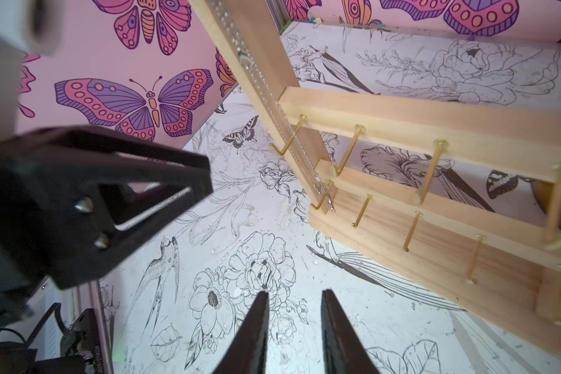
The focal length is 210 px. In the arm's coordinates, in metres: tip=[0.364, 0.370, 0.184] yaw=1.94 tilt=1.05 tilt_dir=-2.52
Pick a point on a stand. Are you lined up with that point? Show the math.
Stand: pixel (421, 117)
Spot straight below the gripper: (355, 312)
Error right in the image ≈ 0.068 m
Error up in the image ≈ 0.071 m
Image right, in the arm's axes = (cos(yaw), sin(yaw)) = (cos(1.94), sin(1.94)) = (-0.361, 0.933)
Image up, in the arm's axes = (-sin(yaw), cos(yaw)) = (-0.933, -0.361)
Move = error right × image right + error up × image up = 0.068 × (-0.361, 0.933) + 0.071 × (-0.933, -0.361) = (-0.091, 0.038) m
Target = tip + move = (0.364, 0.370) + (-0.091, 0.038) = (0.273, 0.408) m
Length of the move = √((-0.091)² + 0.038²) = 0.099 m
Lined up (within 0.02 m)? 0.099 ≥ 0.02, so no
